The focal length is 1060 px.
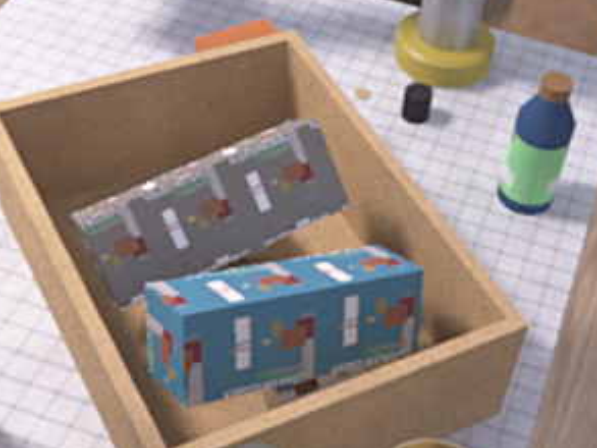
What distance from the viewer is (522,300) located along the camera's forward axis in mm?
971

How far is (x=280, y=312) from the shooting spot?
77.3 cm

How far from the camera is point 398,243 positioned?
0.935 metres

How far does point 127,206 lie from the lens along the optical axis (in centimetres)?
82.4

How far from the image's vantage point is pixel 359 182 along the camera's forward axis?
3.191 feet

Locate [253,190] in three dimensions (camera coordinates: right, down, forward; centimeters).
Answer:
(-3.5, -2.6, 85.2)

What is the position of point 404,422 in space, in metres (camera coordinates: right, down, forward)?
(0.082, 0.153, 0.807)

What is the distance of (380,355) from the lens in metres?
0.833

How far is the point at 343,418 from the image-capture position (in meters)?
0.757

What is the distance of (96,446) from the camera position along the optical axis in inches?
33.10

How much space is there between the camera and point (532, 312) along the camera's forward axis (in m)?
0.961
